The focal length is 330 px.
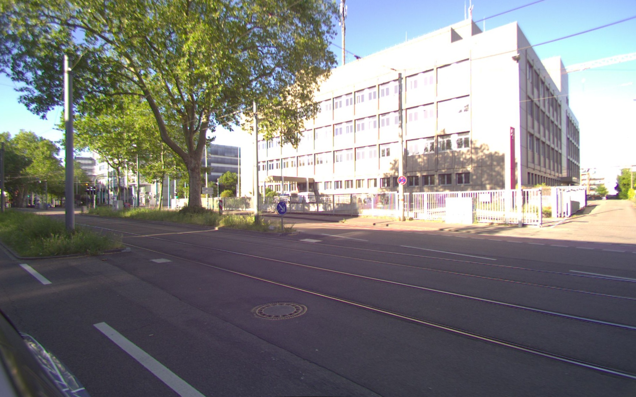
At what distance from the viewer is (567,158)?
71297 mm

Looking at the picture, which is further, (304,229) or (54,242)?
(304,229)

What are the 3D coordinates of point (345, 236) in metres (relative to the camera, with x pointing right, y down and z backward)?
(1.39, 1.60, -13.90)

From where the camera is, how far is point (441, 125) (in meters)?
45.4

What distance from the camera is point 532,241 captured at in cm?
1212

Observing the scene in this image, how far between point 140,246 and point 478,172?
135 ft

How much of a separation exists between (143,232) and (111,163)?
2795cm

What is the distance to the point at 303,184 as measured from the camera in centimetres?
6441

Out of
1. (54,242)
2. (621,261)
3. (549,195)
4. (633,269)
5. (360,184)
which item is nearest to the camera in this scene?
(633,269)

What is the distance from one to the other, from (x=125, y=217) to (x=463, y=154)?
39600 mm

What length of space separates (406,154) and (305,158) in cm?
2131

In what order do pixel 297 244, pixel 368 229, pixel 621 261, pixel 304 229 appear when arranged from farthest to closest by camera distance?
pixel 368 229 → pixel 304 229 → pixel 297 244 → pixel 621 261

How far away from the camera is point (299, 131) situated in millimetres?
24571

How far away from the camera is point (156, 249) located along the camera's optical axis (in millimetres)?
10808

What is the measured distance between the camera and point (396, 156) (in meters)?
50.5

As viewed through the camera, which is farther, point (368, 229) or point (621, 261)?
point (368, 229)

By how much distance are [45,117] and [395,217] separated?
23575mm

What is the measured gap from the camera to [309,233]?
1518 cm

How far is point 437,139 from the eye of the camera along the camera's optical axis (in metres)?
45.9

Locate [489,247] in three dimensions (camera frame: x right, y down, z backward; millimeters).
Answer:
(5507, 1529, -10344)

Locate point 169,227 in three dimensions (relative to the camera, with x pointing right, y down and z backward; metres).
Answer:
(-8.93, 1.83, -20.57)

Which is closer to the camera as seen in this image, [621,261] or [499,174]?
[621,261]

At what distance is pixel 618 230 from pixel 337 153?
4622cm
